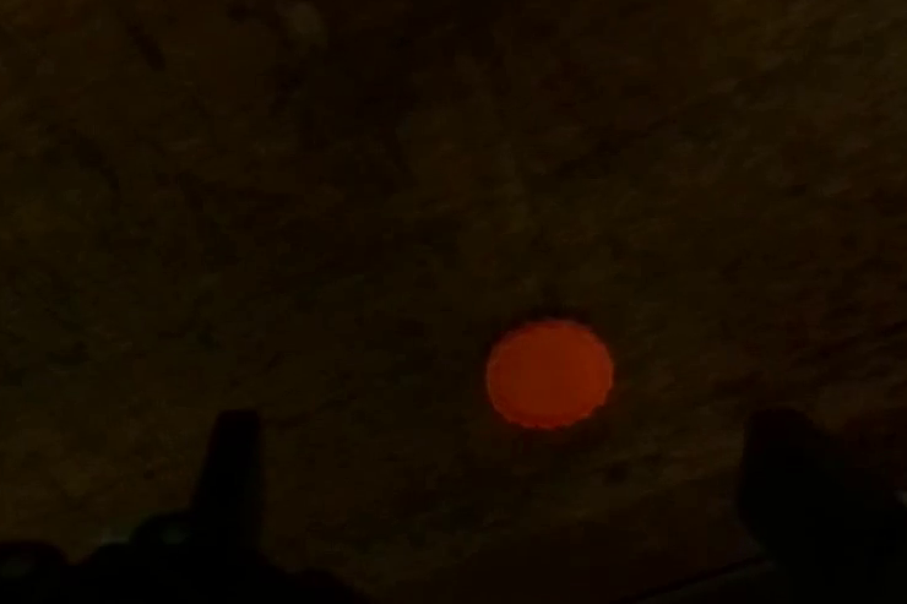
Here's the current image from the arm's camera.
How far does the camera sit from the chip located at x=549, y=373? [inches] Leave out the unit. 8.9
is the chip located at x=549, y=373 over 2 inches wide no
